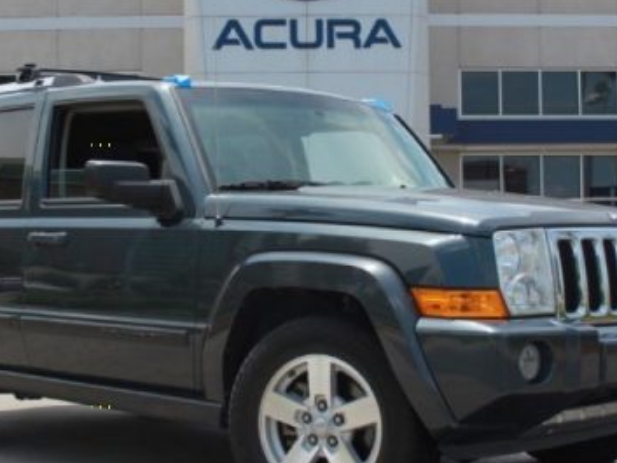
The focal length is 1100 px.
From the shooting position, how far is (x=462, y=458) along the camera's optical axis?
4.33 meters

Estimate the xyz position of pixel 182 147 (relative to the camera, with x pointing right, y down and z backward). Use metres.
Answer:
(-0.60, -0.40, -5.25)

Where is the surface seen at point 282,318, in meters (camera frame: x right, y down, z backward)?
(-0.12, 0.39, -4.91)

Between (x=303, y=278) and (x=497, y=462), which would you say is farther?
(x=497, y=462)

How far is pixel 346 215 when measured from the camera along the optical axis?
15.1ft

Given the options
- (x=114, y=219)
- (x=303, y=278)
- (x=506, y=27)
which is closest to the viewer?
(x=303, y=278)

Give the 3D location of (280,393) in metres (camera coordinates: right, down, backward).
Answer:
(-0.12, 0.69, -4.66)

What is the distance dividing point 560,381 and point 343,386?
905 millimetres

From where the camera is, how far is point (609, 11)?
81.6ft

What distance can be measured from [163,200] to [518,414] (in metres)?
1.89

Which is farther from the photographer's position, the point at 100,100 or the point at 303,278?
the point at 100,100

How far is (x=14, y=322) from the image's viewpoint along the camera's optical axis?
588 cm

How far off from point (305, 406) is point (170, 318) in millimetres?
877

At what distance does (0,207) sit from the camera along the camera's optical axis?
6.14m

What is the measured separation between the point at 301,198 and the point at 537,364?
4.21 feet

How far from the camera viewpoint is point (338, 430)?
452 centimetres

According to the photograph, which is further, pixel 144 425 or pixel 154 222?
pixel 144 425

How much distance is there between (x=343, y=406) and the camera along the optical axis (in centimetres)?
451

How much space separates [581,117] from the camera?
79.3 feet

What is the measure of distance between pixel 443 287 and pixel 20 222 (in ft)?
8.87

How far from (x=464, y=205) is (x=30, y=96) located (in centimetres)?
280

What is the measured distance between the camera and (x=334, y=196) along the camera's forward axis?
4.84 m

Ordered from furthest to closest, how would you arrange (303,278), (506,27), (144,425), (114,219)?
1. (506,27)
2. (144,425)
3. (114,219)
4. (303,278)
